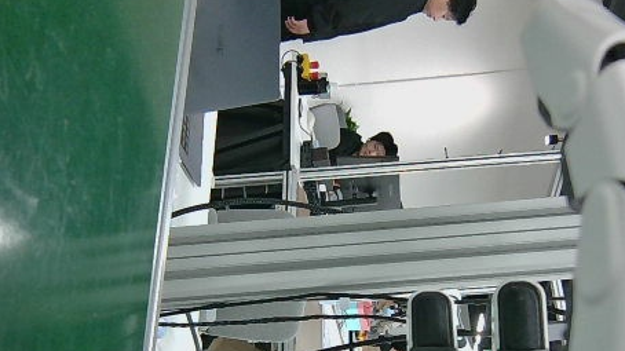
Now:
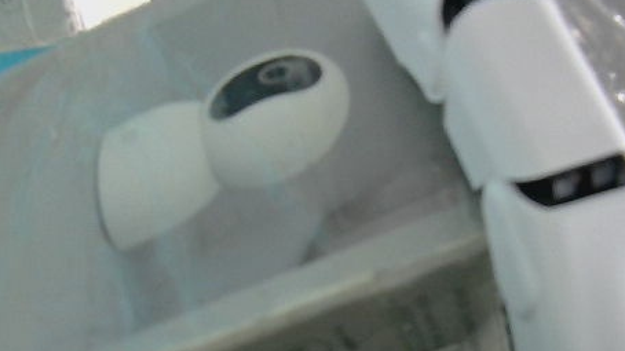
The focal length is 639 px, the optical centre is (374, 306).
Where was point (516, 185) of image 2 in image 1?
moved
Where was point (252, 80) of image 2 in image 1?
out of view
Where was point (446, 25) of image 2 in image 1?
moved
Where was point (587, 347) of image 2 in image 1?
moved
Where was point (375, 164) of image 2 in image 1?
out of view
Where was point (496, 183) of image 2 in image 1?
moved
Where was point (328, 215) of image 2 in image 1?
out of view
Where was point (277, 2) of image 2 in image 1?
out of view
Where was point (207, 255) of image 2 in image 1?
out of view
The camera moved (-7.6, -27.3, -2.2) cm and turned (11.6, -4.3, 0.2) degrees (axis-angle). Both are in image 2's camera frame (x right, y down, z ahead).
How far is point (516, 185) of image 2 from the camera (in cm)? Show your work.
Match in image 1: it moved, so can't triangulate
Estimated depth: about 7.1 cm
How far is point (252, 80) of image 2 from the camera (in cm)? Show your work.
Match in image 1: out of view, so can't triangulate
Estimated depth: about 10.6 cm
